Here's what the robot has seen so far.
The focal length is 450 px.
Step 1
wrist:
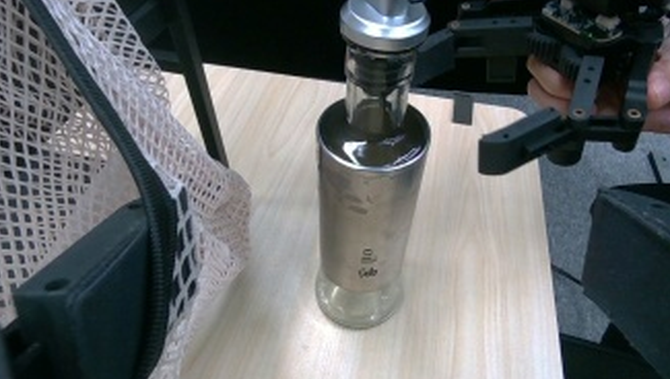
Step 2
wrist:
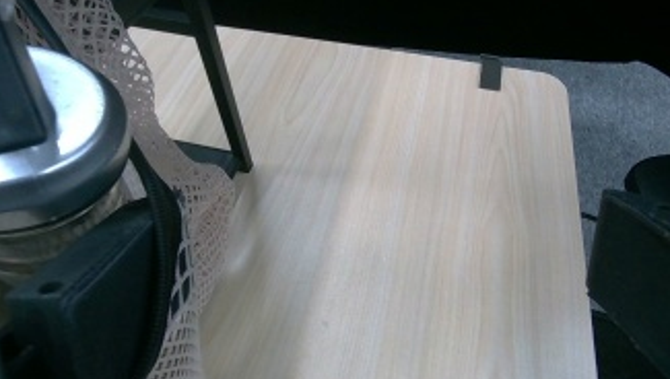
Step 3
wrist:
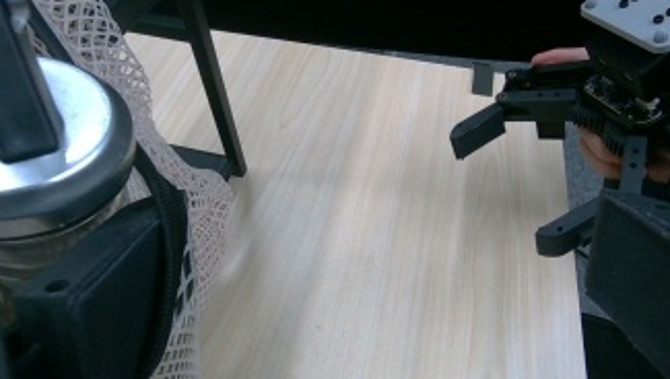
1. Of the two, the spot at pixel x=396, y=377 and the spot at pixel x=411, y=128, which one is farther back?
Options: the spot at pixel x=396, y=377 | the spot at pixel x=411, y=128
the spot at pixel x=411, y=128
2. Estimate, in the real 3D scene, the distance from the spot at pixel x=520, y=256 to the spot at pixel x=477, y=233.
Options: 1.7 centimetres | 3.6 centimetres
3.6 centimetres
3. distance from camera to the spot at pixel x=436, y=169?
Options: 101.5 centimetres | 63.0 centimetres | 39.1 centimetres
39.1 centimetres
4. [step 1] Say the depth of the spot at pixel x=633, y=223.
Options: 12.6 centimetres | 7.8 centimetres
7.8 centimetres
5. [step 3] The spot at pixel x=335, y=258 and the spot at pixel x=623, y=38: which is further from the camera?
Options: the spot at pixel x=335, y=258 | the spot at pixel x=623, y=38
the spot at pixel x=335, y=258
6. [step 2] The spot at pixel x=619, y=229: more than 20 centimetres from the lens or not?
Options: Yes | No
No
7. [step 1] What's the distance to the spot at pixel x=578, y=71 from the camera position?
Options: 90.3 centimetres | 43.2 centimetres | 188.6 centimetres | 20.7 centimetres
20.7 centimetres
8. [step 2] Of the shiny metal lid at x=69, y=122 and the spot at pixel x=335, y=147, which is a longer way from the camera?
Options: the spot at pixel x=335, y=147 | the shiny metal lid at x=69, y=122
the spot at pixel x=335, y=147
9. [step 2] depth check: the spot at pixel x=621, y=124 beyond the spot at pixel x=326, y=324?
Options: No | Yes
Yes
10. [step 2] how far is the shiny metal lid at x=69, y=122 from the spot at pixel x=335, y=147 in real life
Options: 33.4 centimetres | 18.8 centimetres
33.4 centimetres
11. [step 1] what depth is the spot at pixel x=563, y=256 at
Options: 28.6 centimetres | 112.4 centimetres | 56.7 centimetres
112.4 centimetres
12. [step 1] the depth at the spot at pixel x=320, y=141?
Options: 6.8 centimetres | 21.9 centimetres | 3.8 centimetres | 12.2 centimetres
21.9 centimetres
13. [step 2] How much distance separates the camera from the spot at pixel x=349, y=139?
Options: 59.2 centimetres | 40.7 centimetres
40.7 centimetres
